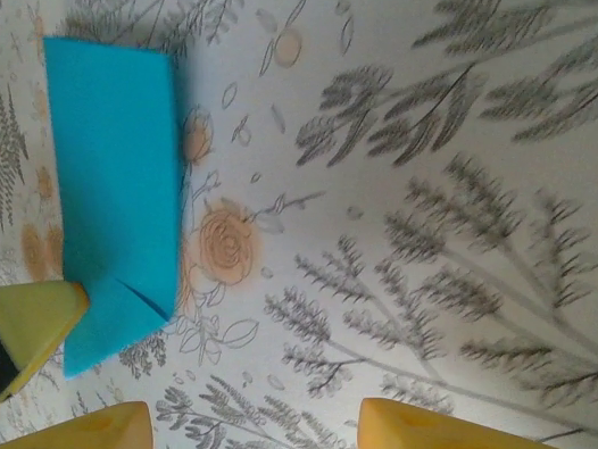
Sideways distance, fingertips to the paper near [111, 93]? 5.3 centimeters to the left
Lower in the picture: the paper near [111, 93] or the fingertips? the fingertips
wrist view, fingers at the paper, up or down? up
